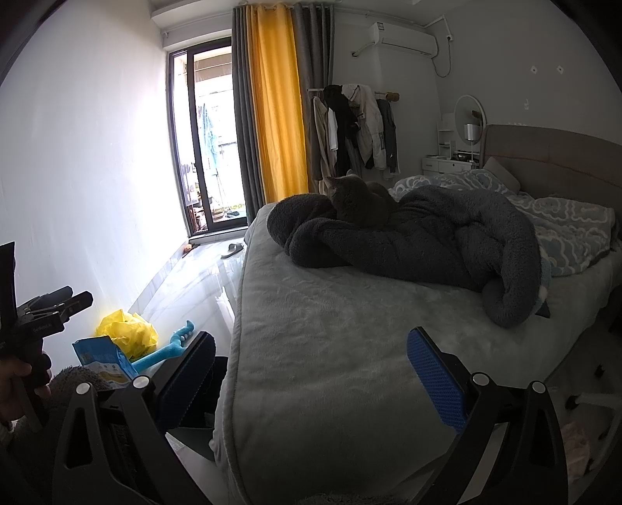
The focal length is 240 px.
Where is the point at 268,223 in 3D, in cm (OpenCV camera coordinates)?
(-12.3, -11.3, 68.5)

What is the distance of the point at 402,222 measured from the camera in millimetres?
595

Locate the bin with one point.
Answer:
(208, 407)

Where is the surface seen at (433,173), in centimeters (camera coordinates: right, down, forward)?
(132.3, -95.9, 221.0)

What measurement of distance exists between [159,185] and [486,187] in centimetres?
257.9

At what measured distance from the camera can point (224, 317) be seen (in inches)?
45.85

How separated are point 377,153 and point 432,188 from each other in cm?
165.4

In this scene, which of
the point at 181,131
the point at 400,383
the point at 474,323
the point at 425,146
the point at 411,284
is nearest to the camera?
the point at 400,383

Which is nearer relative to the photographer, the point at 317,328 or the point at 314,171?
the point at 317,328

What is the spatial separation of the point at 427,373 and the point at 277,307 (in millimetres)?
386

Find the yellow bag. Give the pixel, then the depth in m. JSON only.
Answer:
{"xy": [128, 332], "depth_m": 0.842}

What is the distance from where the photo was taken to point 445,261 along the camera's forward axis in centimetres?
46.6

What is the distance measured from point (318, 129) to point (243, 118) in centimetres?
68.5

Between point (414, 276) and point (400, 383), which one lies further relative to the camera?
point (414, 276)

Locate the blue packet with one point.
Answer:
(103, 359)

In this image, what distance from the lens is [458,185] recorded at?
1.242 metres

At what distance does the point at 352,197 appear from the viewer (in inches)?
23.78

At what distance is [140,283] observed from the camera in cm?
129.7

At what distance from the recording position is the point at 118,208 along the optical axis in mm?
1115

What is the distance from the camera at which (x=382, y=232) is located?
0.555 meters
